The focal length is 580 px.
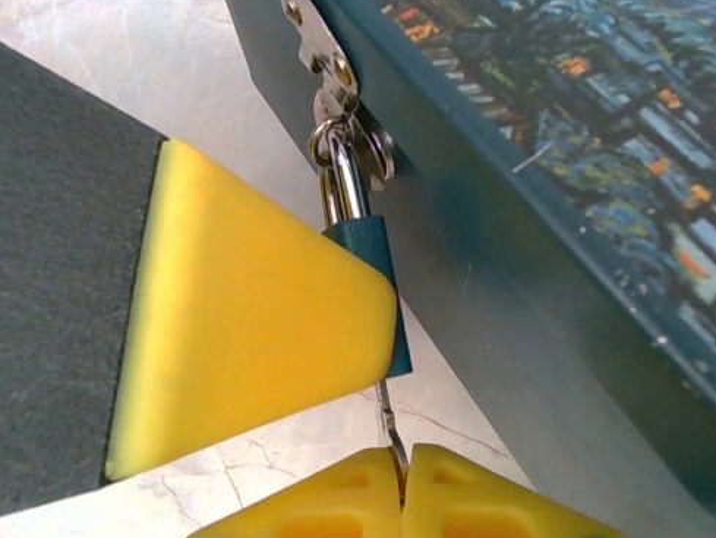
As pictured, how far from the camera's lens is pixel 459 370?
146 millimetres

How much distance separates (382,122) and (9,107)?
51 mm

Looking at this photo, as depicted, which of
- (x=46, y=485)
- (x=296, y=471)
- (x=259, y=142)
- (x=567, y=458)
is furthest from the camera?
(x=259, y=142)

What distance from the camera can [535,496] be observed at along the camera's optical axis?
73mm

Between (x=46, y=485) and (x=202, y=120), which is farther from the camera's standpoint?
(x=202, y=120)

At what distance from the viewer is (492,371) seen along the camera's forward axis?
0.389 ft

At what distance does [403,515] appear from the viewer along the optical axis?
0.070 m

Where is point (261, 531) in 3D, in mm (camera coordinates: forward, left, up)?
(68, 11, -31)

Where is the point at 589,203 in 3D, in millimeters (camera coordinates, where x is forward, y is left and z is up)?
(59, -24, 7)

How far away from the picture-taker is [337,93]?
0.099 metres

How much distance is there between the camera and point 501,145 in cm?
6.4

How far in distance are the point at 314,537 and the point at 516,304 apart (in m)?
0.044

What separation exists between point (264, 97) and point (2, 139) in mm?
165

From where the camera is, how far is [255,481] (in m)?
0.163

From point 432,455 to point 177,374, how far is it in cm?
4.4

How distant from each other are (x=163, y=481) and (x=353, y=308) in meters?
0.126

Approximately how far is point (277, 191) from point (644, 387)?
0.509 feet

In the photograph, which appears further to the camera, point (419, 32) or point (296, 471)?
point (296, 471)

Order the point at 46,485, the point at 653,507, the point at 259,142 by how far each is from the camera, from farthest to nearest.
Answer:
the point at 259,142, the point at 653,507, the point at 46,485

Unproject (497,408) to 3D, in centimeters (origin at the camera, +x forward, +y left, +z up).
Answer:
(13.1, -3.2, -3.2)

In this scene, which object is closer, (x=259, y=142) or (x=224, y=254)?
(x=224, y=254)

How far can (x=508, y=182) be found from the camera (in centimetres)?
6.3

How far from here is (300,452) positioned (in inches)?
6.34
